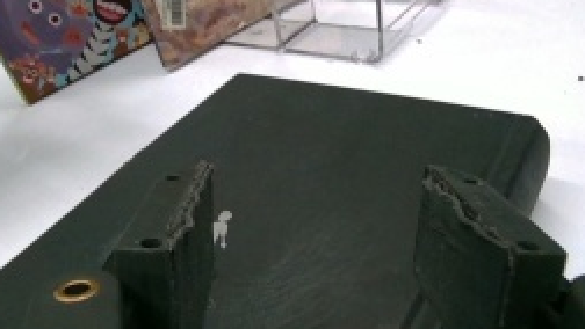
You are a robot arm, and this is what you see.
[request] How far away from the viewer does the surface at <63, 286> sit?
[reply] Approx. 2.7 inches.
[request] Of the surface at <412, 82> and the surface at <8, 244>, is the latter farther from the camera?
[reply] No.
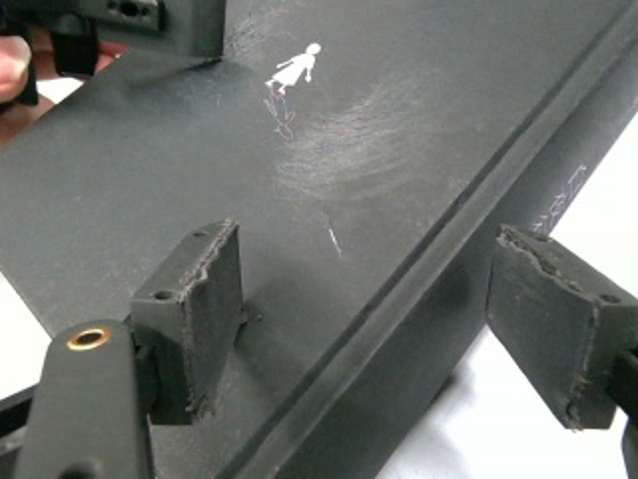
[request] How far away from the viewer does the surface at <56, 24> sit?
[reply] Approx. 5.8 inches.
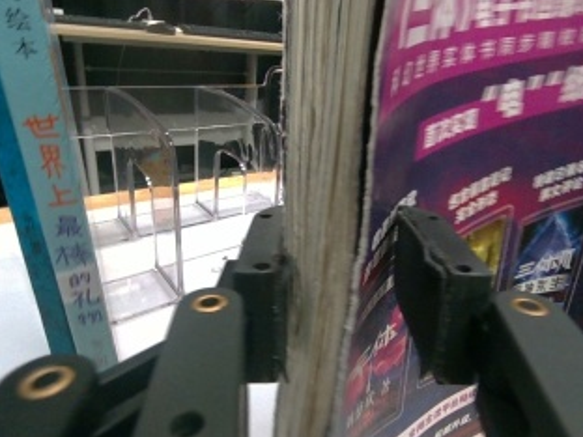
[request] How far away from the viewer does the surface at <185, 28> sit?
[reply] Approx. 60.2 inches.
